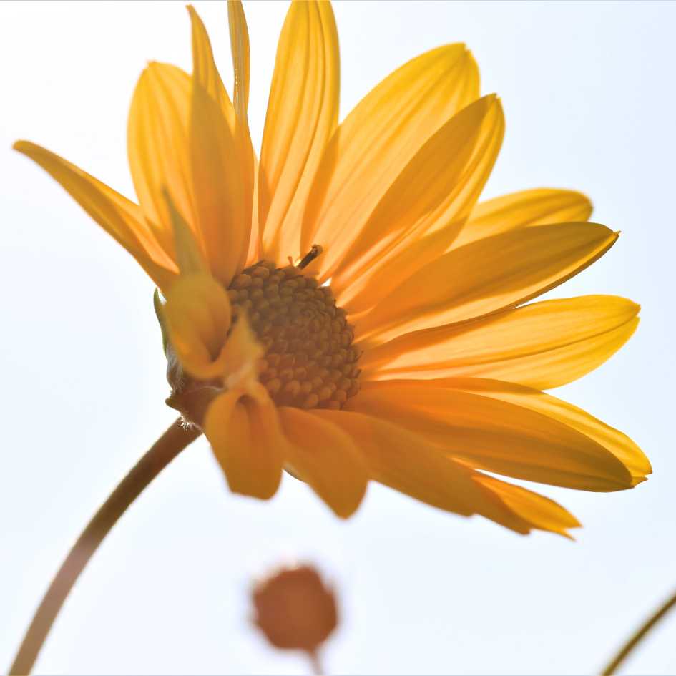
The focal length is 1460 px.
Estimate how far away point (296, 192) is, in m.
0.150
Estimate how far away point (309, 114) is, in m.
0.141
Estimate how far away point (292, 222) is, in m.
0.153
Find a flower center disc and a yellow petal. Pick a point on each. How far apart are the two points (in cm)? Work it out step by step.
Flower center disc: pixel (297, 336), depth ≈ 14.2 cm
Yellow petal: pixel (496, 434), depth ≈ 13.3 cm
Offset in the image plane ≈ 2.0 cm
Depth offset = 14.2 − 13.3 = 0.9 cm
Total distance = √(offset in the image plane² + depth offset²) = √(2.0² + 0.9²) = 2.2 cm
